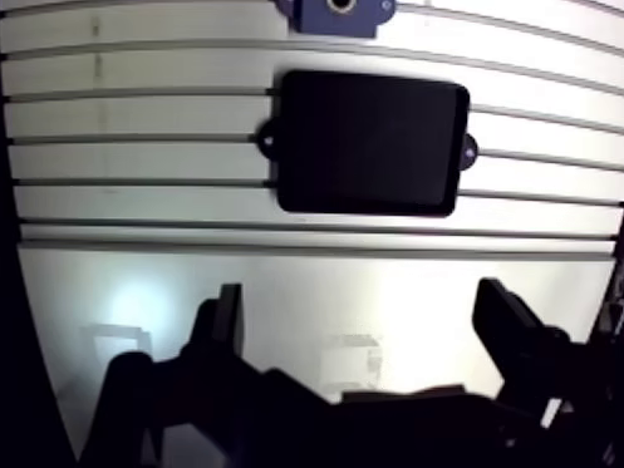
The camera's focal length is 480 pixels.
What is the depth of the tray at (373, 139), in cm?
51.4
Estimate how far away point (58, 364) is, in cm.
60.7
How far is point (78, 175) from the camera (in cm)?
51.3
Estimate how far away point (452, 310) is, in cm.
58.2
